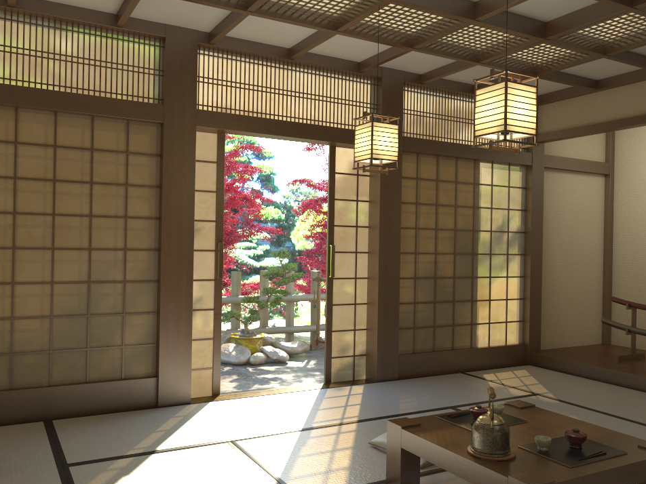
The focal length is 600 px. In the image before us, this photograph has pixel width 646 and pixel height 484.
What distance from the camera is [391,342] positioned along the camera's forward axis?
5770 mm

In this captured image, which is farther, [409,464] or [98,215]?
[98,215]

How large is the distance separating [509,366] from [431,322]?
46.6 inches

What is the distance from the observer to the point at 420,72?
5.88 m

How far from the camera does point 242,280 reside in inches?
464

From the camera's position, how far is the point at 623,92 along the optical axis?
5.82 m

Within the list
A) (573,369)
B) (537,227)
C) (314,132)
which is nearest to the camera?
(314,132)

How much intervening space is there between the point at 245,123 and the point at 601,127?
3.55m

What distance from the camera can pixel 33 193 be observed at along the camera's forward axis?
4.35 meters

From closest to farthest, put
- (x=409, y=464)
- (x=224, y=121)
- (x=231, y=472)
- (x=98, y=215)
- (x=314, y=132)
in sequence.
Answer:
(x=409, y=464) < (x=231, y=472) < (x=98, y=215) < (x=224, y=121) < (x=314, y=132)

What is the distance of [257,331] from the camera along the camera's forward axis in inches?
314

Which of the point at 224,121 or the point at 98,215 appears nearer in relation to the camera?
the point at 98,215

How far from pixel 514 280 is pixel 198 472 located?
14.6 ft

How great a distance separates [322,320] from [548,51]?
8.13 meters

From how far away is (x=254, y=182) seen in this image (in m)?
11.9

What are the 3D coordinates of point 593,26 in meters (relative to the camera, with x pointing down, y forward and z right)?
(-1.64, 4.56, 2.06)

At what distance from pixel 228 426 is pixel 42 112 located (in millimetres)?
2619

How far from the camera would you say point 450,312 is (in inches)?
246

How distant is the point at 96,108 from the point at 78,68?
33 cm

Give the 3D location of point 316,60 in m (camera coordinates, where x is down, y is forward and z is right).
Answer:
(-1.62, 5.36, -0.06)

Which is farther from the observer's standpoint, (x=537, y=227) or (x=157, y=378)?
(x=537, y=227)

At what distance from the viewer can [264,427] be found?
13.8 ft

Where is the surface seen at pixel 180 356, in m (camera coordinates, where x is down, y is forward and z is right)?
(0.91, 4.78, -1.13)
